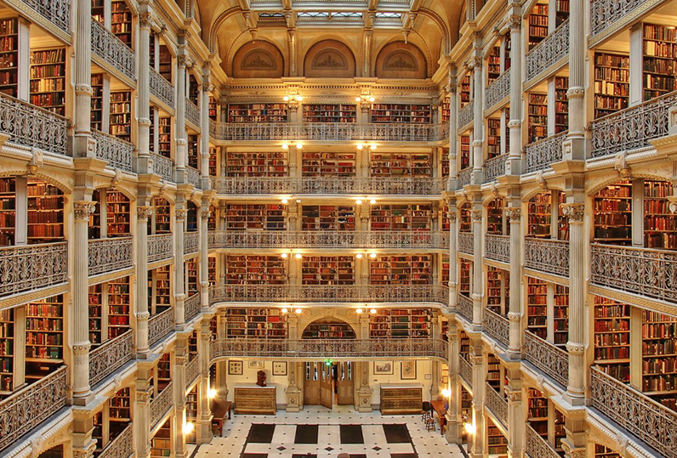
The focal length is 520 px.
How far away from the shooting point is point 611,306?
7791 millimetres

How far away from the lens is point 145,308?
9.29 m

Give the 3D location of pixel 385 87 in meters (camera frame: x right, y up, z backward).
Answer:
(1.45, 4.37, -16.42)

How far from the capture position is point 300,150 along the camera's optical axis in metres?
16.3

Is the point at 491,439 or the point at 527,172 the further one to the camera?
the point at 491,439

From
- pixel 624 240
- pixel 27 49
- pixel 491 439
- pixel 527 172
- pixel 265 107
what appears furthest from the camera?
pixel 265 107

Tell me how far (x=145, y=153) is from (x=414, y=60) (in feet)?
33.7

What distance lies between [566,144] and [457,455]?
893 cm

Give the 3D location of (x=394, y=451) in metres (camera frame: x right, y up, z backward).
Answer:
(1.44, -5.77, -13.33)

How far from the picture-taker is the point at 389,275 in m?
16.2

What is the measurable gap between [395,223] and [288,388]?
6.16 m

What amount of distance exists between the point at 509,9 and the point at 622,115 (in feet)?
13.6

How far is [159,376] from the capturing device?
39.0ft

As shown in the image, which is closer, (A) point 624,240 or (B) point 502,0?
(A) point 624,240

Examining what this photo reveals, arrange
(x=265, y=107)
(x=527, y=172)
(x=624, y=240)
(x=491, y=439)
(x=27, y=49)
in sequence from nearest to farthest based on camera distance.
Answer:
(x=27, y=49) → (x=624, y=240) → (x=527, y=172) → (x=491, y=439) → (x=265, y=107)

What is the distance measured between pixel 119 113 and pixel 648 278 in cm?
886

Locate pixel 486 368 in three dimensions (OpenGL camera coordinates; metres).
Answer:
(3.29, -3.13, -11.67)

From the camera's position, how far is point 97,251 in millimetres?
7845

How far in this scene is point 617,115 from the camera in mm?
6644

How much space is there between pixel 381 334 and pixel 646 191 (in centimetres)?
1022

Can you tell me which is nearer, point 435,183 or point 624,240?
point 624,240

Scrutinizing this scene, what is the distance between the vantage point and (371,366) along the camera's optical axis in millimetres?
16306

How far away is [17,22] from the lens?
6498 millimetres
